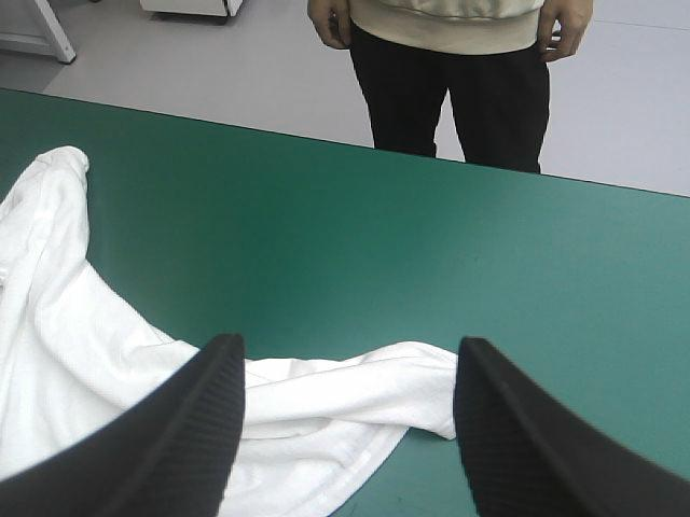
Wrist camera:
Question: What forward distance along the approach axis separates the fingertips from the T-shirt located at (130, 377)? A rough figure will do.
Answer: 0.32 m

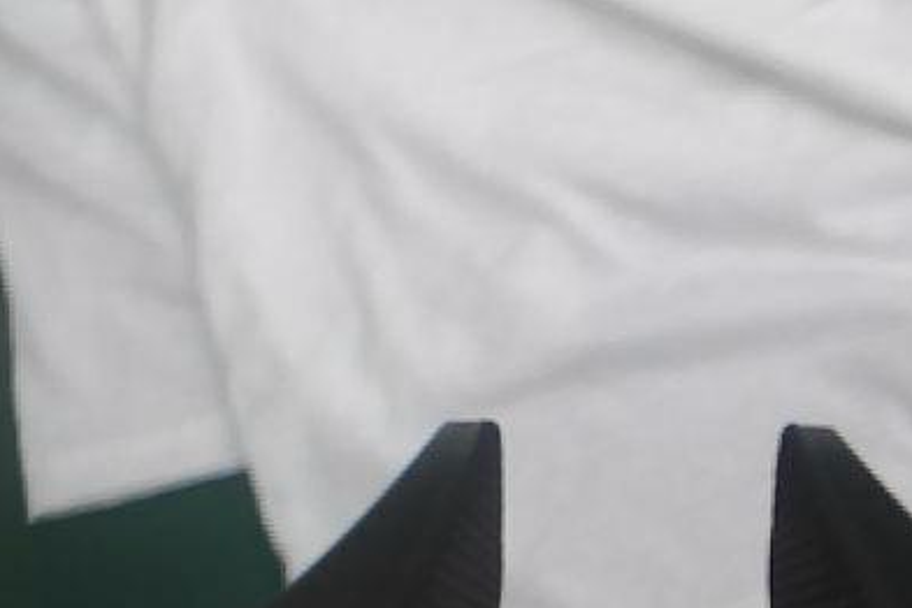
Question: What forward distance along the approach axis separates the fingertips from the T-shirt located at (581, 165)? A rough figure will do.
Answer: 0.24 m

